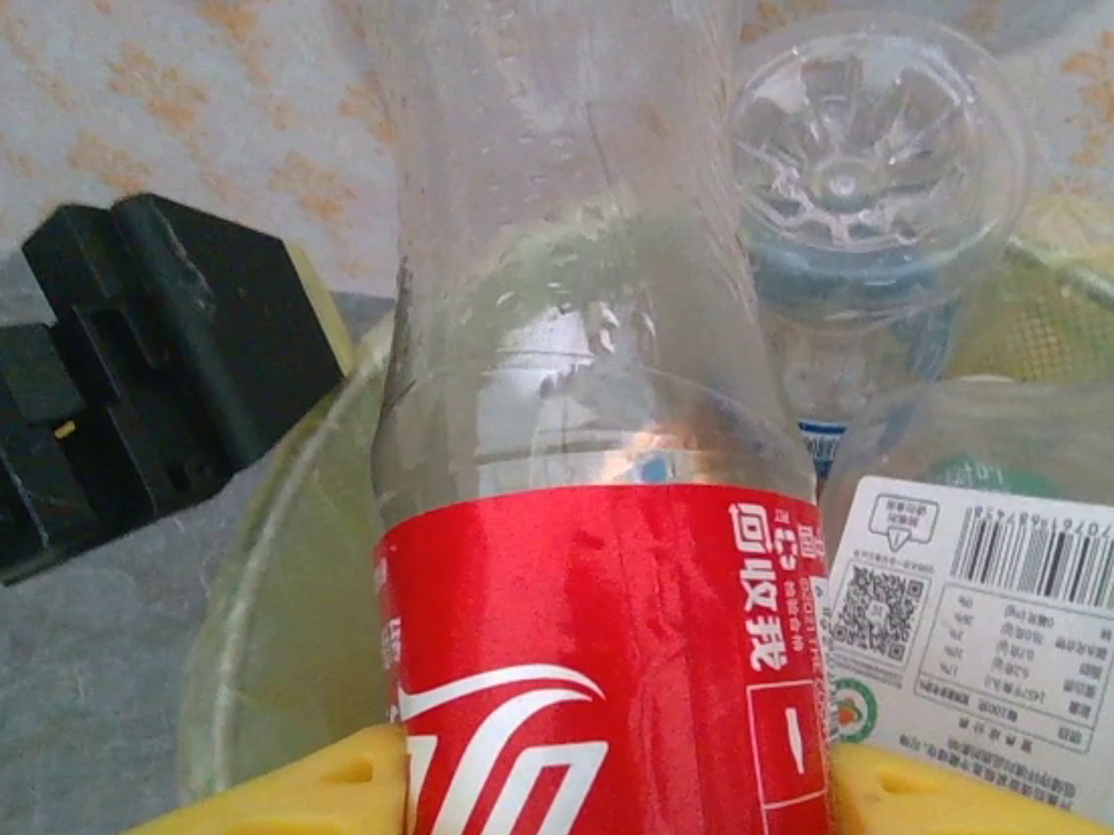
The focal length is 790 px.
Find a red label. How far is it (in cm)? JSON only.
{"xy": [609, 692], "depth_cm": 7.4}
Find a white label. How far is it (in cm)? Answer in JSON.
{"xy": [989, 615], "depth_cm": 14.0}
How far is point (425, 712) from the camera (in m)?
0.078
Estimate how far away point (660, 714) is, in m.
0.074
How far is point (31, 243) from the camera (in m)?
0.158
